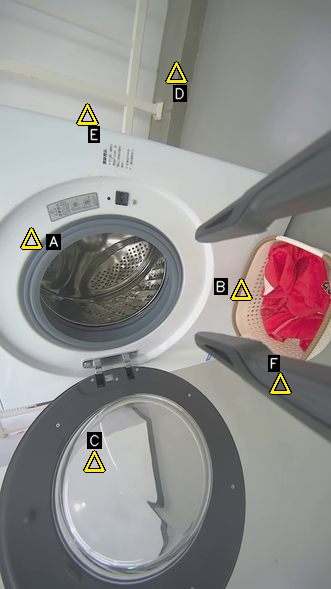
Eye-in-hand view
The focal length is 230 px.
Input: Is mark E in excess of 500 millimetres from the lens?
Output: Yep.
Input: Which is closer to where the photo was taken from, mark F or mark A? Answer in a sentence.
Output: When mark F and mark A are compared by distance to the camera, the closer is mark F.
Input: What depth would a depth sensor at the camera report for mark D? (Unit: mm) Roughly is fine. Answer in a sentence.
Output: The scene depth at mark D is 952 millimetres.
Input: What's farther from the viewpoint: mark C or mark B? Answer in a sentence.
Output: Depth comparison of mark C and mark B: the farther is mark B.
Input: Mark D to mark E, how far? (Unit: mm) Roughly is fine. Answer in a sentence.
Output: In the real scene, mark D and mark E are separated by 463 millimetres, point to point.
